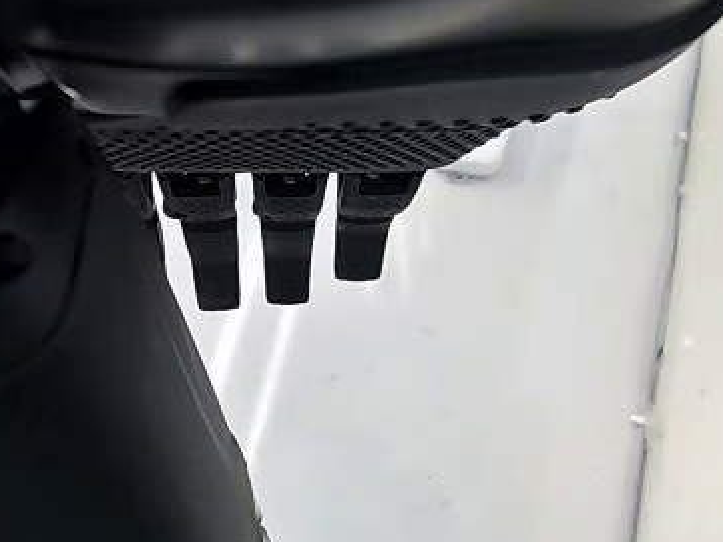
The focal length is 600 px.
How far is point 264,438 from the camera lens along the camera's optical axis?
1.770ft

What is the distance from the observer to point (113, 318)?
6.2 centimetres

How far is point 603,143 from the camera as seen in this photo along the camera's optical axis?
0.597m

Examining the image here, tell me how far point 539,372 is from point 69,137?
0.515m

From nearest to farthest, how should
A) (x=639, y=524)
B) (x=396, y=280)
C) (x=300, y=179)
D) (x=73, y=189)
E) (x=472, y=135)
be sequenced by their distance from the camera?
(x=73, y=189) < (x=472, y=135) < (x=300, y=179) < (x=639, y=524) < (x=396, y=280)

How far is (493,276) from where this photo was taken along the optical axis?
566 millimetres

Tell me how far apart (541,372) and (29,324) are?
51.7cm

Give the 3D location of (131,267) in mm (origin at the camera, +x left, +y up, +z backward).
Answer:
(26, 0, -65)

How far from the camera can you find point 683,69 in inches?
24.18

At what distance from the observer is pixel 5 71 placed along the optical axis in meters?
0.052

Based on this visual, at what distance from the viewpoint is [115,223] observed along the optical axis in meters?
0.063

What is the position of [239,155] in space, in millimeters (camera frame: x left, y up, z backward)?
(18, 17, -89)

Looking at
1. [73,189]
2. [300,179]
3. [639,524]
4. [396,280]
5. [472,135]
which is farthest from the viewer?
[396,280]

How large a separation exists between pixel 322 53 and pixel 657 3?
0.036 metres

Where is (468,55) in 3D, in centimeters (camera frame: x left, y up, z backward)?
(-1.1, 2.3, -6.6)

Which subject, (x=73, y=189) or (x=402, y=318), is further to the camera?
(x=402, y=318)

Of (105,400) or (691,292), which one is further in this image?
(691,292)

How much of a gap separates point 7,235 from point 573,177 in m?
0.587

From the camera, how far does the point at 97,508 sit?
2.42 inches

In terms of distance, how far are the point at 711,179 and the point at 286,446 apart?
428 mm

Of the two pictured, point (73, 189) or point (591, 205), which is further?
point (591, 205)

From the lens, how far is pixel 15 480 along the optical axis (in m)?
0.056

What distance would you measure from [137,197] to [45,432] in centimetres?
4.9
